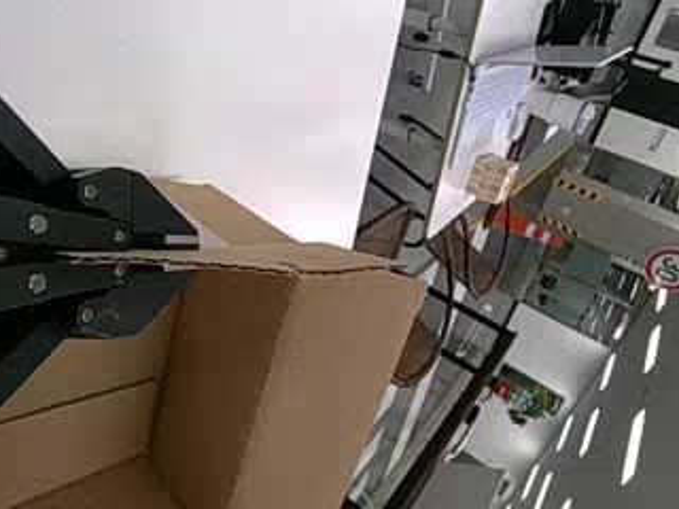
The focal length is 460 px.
The spot at pixel x=629, y=274 and the spot at pixel x=569, y=115: which one is nearer to the camera?
Answer: spot at pixel x=569, y=115
Checking: how far is the spot at pixel x=629, y=274 from the spot at pixel x=590, y=200? Answer in m. Just the number.
Answer: 3.48
Camera distance of the spot at pixel x=410, y=128? Answer in m. Just the number.
Answer: 1.16
What's the length of the vector from the spot at pixel x=363, y=183 to the spot at pixel x=667, y=79? Answer in m. Just the number.
Answer: 10.30
